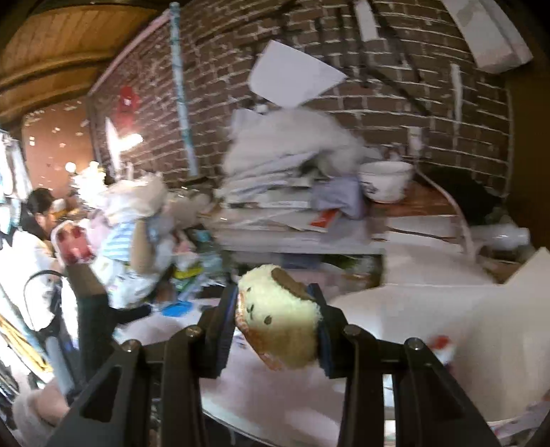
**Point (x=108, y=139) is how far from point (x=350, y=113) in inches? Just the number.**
61.6

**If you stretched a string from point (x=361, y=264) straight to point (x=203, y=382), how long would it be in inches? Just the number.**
14.2

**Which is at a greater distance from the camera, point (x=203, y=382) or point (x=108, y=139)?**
point (x=108, y=139)

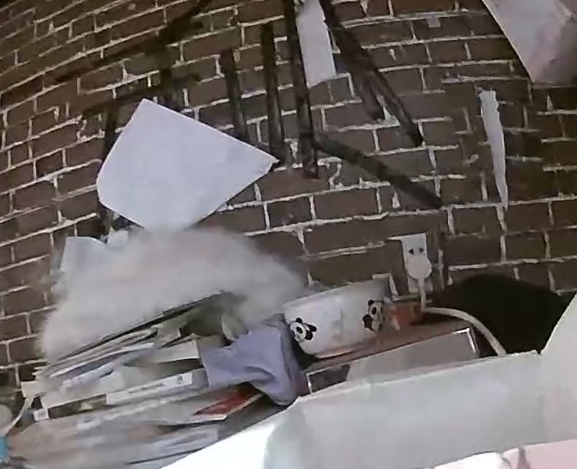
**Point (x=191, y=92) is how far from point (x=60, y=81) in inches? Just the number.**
11.9

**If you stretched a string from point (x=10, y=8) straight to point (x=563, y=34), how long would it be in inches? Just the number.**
44.2

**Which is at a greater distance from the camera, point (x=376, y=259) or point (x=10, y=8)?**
point (x=10, y=8)

